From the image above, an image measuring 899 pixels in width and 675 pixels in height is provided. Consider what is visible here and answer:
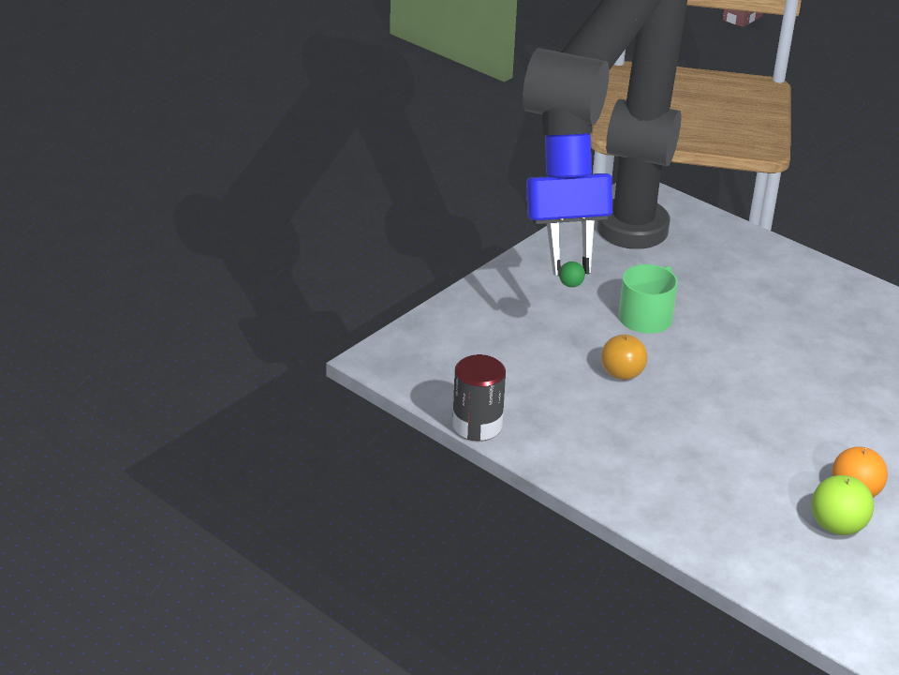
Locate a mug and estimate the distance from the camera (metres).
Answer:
(648, 298), 2.510 metres

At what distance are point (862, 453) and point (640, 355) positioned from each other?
1.233 ft

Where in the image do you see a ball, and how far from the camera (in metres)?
(572, 274), 2.381 metres

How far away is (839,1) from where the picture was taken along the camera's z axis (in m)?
5.20

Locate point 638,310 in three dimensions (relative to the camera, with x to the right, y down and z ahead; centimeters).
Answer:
(30.3, -4.3, 252.9)

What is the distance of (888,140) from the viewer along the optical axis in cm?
445.1

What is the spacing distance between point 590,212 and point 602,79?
19.8 centimetres

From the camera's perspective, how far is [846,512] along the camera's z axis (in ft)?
6.99

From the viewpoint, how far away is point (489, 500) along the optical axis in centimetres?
318.7

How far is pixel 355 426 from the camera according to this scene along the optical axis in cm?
336.3

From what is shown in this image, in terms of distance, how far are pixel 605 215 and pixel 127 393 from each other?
143.9cm

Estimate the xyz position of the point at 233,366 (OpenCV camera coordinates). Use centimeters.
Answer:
(-48.2, 6.4, 351.9)

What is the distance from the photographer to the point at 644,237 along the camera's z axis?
8.970 ft

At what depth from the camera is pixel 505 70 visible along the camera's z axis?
463.8 cm

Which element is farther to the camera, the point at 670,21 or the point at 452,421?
the point at 670,21

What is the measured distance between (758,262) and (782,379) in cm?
33.1

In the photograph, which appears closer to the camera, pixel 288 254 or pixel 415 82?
pixel 288 254

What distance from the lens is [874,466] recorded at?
2199 mm

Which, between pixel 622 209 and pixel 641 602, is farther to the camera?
pixel 641 602
